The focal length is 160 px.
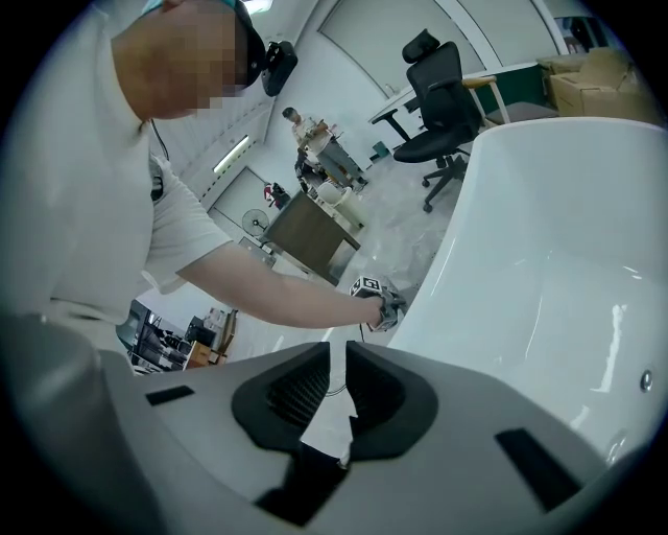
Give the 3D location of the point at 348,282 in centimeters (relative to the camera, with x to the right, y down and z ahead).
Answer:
(7.2, 12.5, 130.3)

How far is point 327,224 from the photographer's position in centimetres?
126.9

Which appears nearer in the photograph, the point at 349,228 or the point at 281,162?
the point at 349,228

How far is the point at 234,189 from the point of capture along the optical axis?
13.083ft

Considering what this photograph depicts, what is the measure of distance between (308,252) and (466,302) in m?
1.133

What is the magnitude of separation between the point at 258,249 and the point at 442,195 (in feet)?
12.800

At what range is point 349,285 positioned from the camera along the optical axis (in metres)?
1.273

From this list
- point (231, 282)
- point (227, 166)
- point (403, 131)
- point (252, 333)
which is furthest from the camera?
point (227, 166)

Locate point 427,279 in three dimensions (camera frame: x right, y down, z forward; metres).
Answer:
(0.137, 0.019, 0.229)

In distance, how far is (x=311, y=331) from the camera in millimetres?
1279

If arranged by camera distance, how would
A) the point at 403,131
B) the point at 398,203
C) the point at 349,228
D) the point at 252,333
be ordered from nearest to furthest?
1. the point at 403,131
2. the point at 398,203
3. the point at 349,228
4. the point at 252,333

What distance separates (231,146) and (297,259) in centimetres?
416.9

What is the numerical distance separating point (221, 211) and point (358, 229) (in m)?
4.496

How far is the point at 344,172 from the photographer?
2343 mm

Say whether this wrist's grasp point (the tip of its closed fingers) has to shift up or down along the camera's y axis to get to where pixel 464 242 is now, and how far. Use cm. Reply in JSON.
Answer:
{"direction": "up", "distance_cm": 9.2}

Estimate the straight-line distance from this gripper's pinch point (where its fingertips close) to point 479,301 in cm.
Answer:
18.8

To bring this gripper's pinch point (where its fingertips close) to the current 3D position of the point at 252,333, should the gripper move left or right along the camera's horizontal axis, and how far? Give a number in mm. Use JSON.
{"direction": "left", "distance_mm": 1438}

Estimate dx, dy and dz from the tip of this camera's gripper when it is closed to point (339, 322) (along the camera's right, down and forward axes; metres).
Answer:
(0.008, 0.073, 0.246)

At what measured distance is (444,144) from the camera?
598 millimetres

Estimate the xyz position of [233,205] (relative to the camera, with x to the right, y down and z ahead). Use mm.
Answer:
(-3190, -1871, 4068)

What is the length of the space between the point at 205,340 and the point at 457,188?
19.231 feet

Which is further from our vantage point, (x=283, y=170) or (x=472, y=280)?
(x=283, y=170)

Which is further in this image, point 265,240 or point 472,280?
point 265,240

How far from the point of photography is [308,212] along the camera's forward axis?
1.175 m

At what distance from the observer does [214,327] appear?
11.952 feet

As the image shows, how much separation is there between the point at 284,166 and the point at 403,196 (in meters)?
4.663

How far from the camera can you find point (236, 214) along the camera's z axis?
13.684ft
